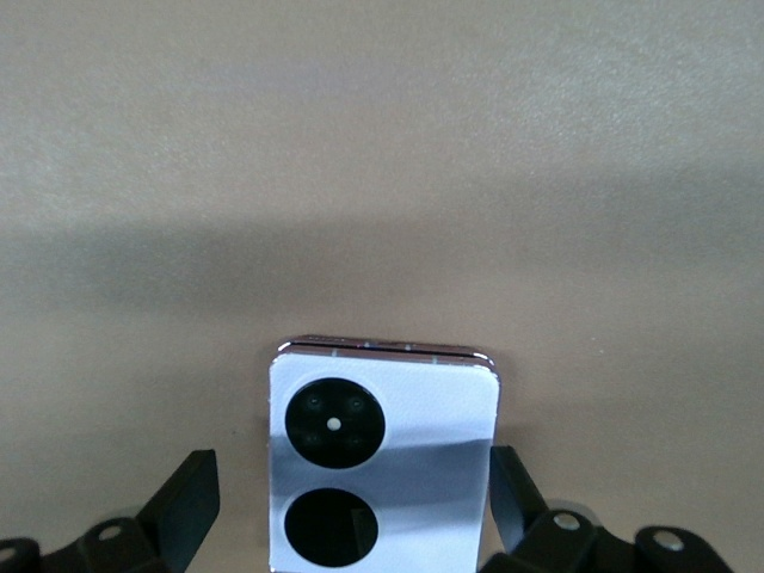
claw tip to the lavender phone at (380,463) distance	16 mm
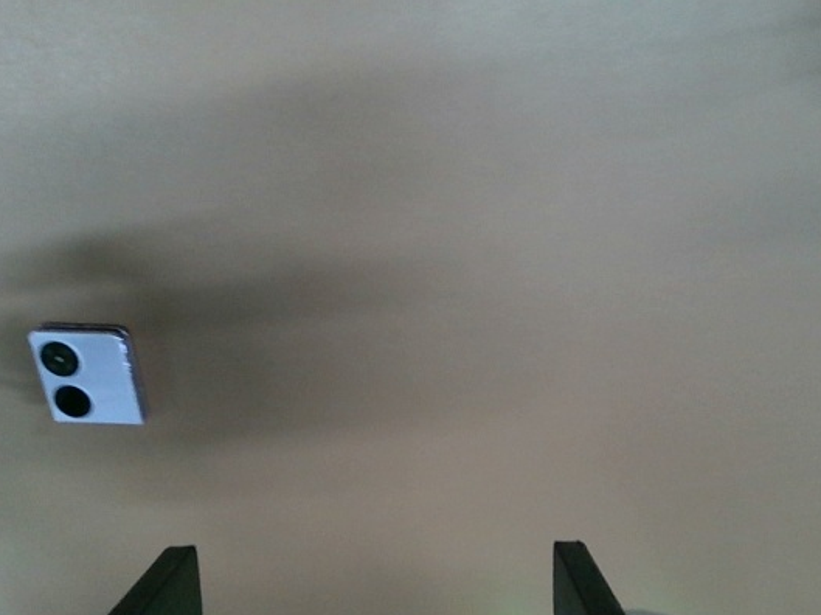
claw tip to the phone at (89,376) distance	399 mm
